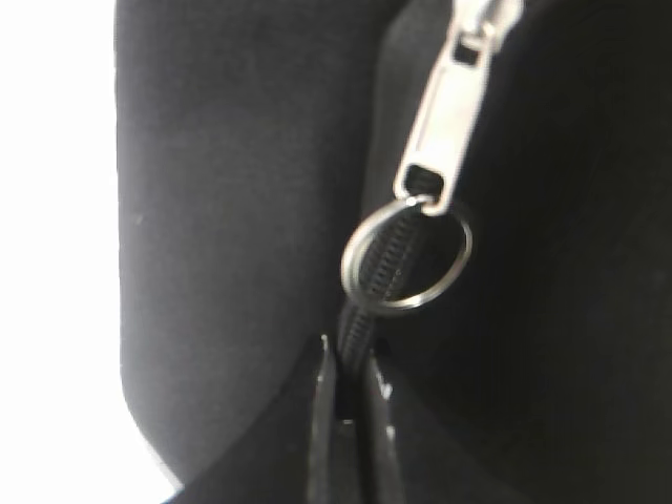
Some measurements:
| lens-to-point at (418,469) distance (mm) | 69 |
| the point at (420,483) distance from lens (mm) | 66 |
| farther from lens, the point at (281,422) or the point at (332,360) | point at (332,360) |
| straight-line distance the point at (418,469) to the point at (259,469) (mm) | 21 |
